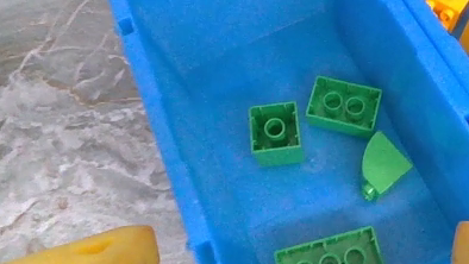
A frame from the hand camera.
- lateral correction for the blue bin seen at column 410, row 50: right
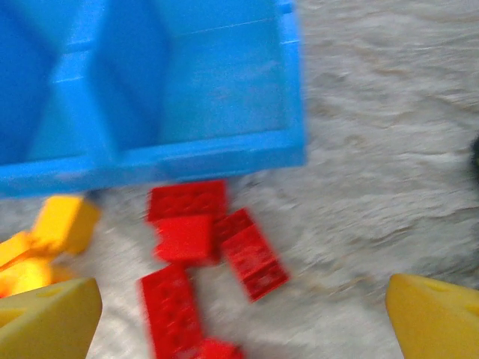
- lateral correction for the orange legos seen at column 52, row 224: left
